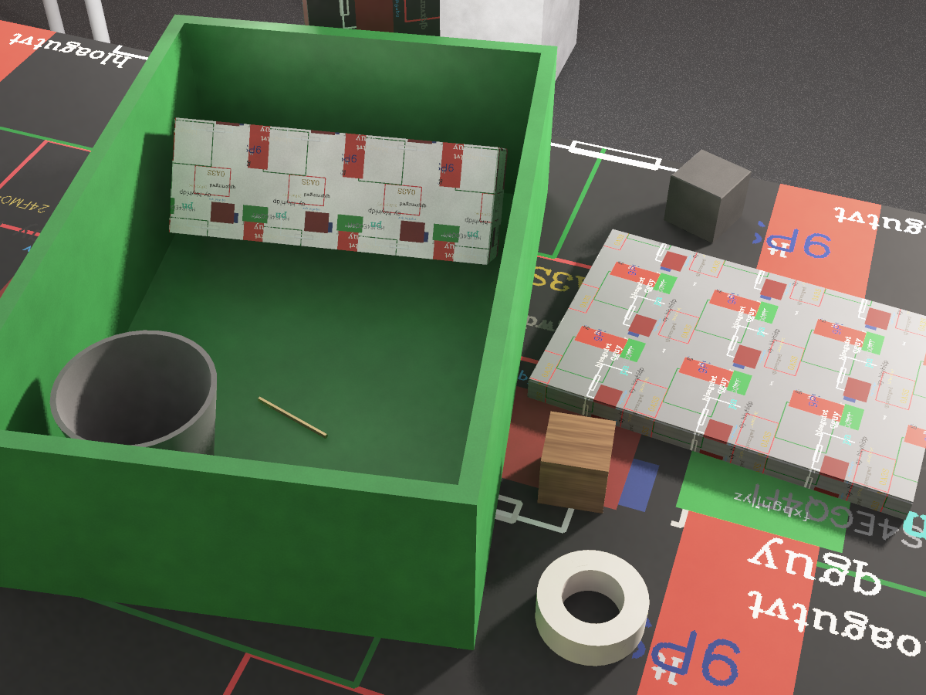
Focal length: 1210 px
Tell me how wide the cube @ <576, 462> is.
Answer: Approximately 3.6 centimetres.
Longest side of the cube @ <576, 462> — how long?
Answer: Approximately 5.1 centimetres.
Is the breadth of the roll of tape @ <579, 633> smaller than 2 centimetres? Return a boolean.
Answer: False
